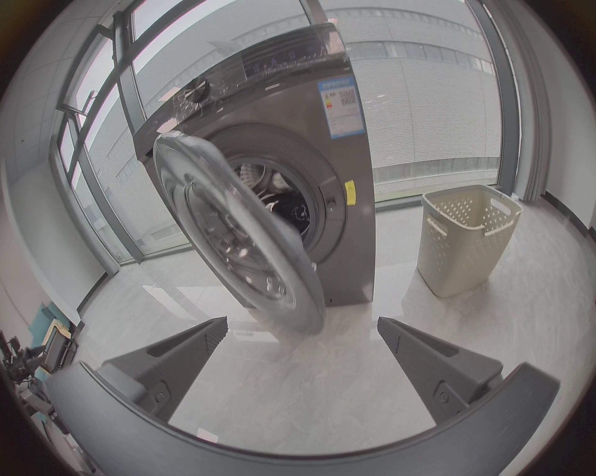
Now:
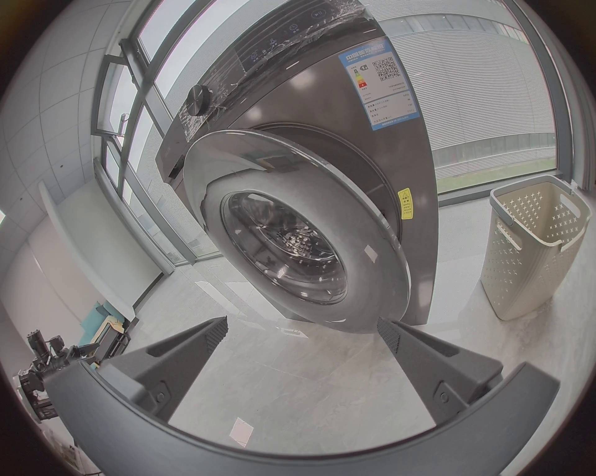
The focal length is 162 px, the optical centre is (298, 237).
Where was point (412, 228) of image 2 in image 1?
[355, 213]
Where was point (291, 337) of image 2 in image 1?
[249, 325]
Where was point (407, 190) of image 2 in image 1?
[351, 181]
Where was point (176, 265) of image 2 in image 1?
[121, 264]
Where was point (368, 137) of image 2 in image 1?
[327, 142]
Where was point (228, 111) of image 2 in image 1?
[223, 105]
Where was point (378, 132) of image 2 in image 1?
[334, 140]
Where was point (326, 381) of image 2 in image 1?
[288, 360]
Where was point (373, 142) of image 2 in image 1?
[330, 146]
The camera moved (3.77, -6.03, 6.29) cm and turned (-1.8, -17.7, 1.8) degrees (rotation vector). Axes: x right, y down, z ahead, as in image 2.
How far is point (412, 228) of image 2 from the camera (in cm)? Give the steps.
Match in image 1: (355, 213)
Lens distortion: too large to triangulate
Depth: about 24.4 cm
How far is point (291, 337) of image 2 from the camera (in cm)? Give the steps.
Match in image 1: (249, 325)
Lens distortion: too large to triangulate
Depth: about 65.0 cm
